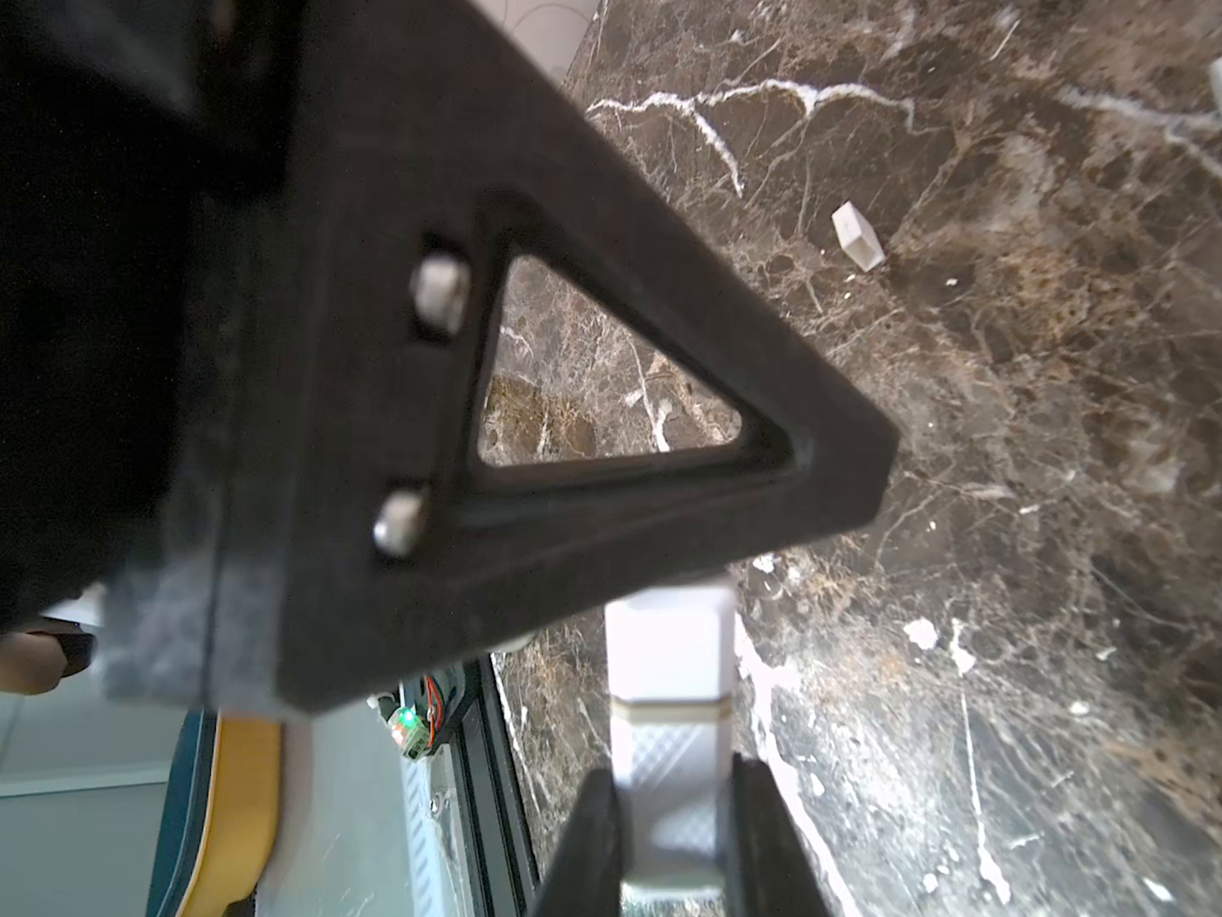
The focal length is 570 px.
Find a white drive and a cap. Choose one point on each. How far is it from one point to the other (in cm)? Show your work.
White drive: at (672, 756), depth ~ 8.6 cm
Cap: at (672, 646), depth ~ 8.1 cm
Offset across the image ~ 1.7 cm
Depth offset = 8.6 - 8.1 = 0.5 cm
Total distance = sqrt(offset across the image**2 + depth offset**2) = sqrt(1.7**2 + 0.5**2) = 1.8 cm
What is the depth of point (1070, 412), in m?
0.153
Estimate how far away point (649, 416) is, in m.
0.290
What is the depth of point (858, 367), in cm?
20.6
